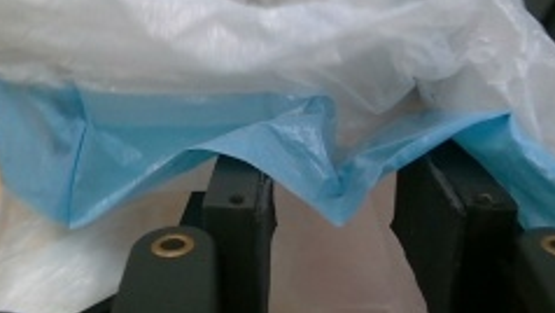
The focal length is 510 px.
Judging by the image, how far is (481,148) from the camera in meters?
0.088

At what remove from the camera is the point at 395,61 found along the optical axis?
0.292 feet

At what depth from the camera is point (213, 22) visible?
8.9cm

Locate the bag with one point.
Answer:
(264,136)

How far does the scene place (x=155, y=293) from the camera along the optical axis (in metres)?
0.063

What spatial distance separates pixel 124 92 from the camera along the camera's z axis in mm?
95

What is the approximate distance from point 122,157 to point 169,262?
3.7 centimetres

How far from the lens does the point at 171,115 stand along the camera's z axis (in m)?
0.096

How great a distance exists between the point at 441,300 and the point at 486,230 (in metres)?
0.014

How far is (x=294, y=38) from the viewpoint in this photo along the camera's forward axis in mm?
87

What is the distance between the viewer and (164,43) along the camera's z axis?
0.292 feet

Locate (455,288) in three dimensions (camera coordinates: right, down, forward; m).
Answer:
(0.028, 0.020, 0.078)

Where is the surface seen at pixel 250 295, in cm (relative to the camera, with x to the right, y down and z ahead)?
(-0.4, 2.1, 7.8)

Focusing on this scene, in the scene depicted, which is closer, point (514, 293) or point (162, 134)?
point (514, 293)
